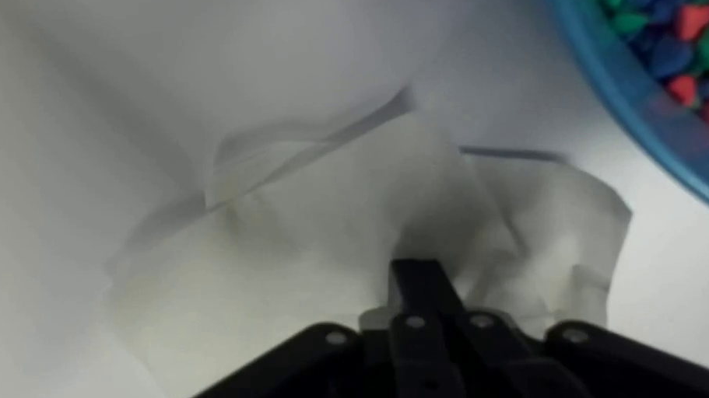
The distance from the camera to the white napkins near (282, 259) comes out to 17.4 centimetres.
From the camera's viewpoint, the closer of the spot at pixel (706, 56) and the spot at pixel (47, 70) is the spot at pixel (706, 56).
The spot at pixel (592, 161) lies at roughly 16.5 centimetres from the camera.
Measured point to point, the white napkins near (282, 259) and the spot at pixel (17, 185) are 8.7 centimetres apart.
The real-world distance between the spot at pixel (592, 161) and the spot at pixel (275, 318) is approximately 10.5 centimetres.
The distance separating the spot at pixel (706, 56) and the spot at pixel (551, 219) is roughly 6.3 centimetres.
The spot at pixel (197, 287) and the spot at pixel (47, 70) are 7.8 centimetres apart.
